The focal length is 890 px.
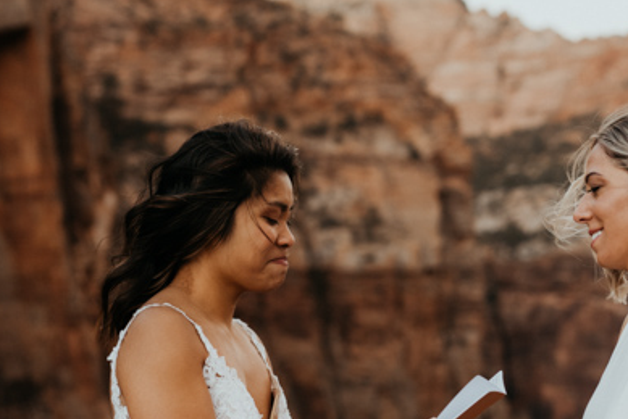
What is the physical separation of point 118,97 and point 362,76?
562cm

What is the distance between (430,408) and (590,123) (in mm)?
21251

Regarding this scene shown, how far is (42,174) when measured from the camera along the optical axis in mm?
10161

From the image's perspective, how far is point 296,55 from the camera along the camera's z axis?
19416mm

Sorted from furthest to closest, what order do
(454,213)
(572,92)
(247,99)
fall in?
(572,92), (454,213), (247,99)

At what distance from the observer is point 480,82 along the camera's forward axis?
145 ft

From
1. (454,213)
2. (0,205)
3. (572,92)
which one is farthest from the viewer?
(572,92)

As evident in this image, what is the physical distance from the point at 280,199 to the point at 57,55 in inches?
359

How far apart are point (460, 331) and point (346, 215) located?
15.0 ft

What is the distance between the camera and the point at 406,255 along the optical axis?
61.8 feet

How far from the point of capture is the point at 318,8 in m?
45.1

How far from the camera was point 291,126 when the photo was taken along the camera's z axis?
1879cm

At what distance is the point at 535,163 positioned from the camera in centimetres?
3506

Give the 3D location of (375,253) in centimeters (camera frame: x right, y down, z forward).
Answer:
(128, 92, 1852)

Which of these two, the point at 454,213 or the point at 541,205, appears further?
the point at 541,205

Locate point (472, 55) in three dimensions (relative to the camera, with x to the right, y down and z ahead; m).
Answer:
(8.16, -7.92, 46.08)

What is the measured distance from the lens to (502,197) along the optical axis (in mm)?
33503

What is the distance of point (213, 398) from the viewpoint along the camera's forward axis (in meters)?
2.38

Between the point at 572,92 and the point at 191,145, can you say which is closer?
the point at 191,145

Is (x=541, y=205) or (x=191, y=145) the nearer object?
(x=191, y=145)

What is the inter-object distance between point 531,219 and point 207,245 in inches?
1166

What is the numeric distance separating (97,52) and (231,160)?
1545 cm

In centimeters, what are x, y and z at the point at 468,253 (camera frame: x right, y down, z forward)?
(377, 108, 2150)
